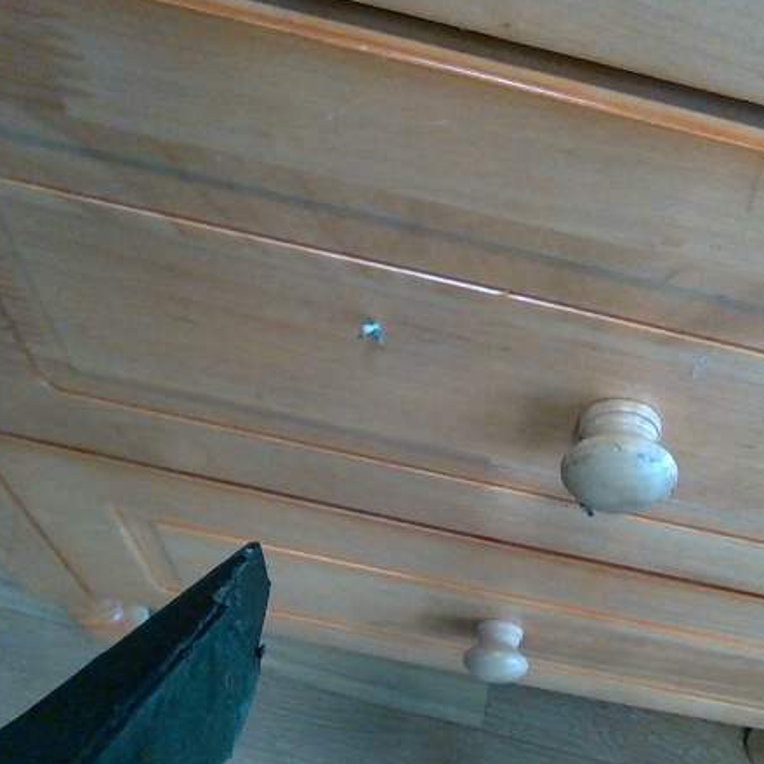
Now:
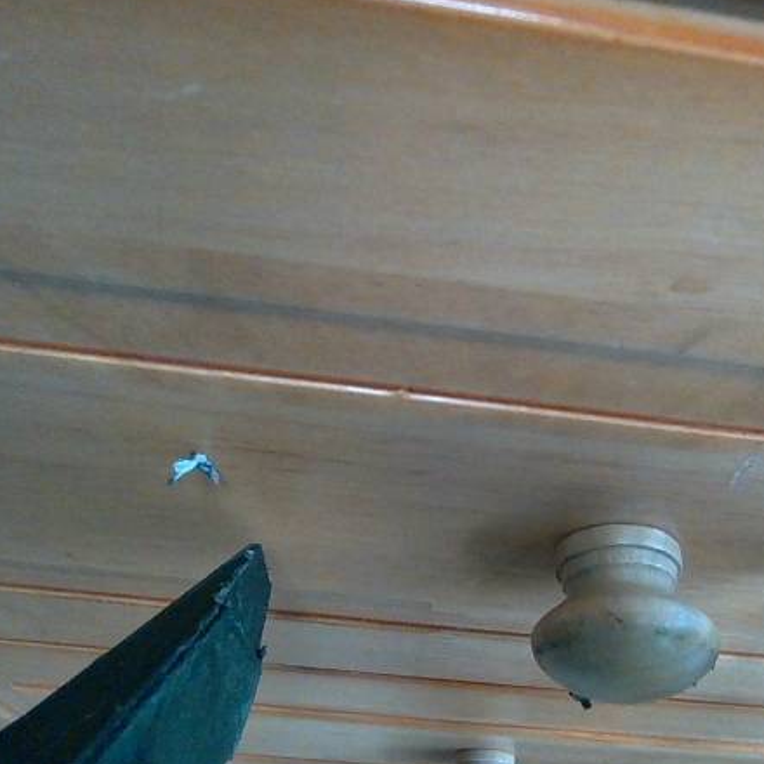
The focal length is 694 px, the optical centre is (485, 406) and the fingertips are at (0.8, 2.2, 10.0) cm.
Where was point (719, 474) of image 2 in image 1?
[686, 367]
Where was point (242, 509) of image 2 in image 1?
[387, 368]
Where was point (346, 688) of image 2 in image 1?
[407, 543]
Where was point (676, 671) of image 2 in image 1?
[648, 482]
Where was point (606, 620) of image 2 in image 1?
[609, 445]
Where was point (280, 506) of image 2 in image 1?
[412, 367]
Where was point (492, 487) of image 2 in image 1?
[547, 363]
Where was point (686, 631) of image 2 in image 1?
[657, 457]
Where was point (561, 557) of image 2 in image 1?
[584, 420]
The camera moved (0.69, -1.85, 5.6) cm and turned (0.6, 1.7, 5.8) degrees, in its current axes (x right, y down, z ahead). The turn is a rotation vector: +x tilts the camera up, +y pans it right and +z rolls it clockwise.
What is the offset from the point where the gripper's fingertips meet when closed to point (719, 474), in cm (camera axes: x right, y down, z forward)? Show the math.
Match in image 1: (686, 367)
Lens distortion: small
Without the rotation = (686, 367) rotated by (-0.6, -1.7, -5.8) degrees = (659, 356)
Shift in y = 356 − 474 = -118 px
Pixels from centre = 356 − 406 = -50 px
Depth = (focal length × move down − pixels from centre × move ahead) / shift = (694 × (-1.85) − (-50) × 5.6) / (-118) = (-1283.9 − (-280)) / (-118) = -1003.9 / (-118) = 8.5 cm
Right of the camera = (x − centre x) × depth / focal length = (719 − 485) × 8.5 / 694 = 2.9 cm
Down from the camera = (y − centre y) × depth / focal length = (474 − 406) × 8.5 / 694 = 0.8 cm
From the fingertips = (right, down, depth) − fingertips = (2.9, 0.8, 8.5) − (0.8, 2.2, 10.0) = (2.1, -1.4, -1.5) cm
Would closing now pinch that exact spot? no
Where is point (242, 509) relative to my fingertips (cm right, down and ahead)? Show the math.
Match in image 1: (387, 368)
Lens distortion: small
Without the rotation = (387, 368) rotated by (-0.6, -1.7, -5.8) degrees = (363, 386)
Shift in y = 386 − 509 = -123 px
Pixels from centre = 386 − 406 = -20 px
Depth = (focal length × move down − pixels from centre × move ahead) / shift = (694 × (-1.85) − (-20) × 5.6) / (-123) = (-1283.9 − (-112)) / (-123) = -1171.9 / (-123) = 9.5 cm
Right of the camera = (x − centre x) × depth / focal length = (242 − 485) × 9.5 / 694 = -3.3 cm
Down from the camera = (y − centre y) × depth / focal length = (509 − 406) × 9.5 / 694 = 1.4 cm
From the fingertips = (right, down, depth) − fingertips = (-3.3, 1.4, 9.5) − (0.8, 2.2, 10.0) = (-4.1, -0.8, -0.5) cm
Would closing now pinch that exact spot? maybe
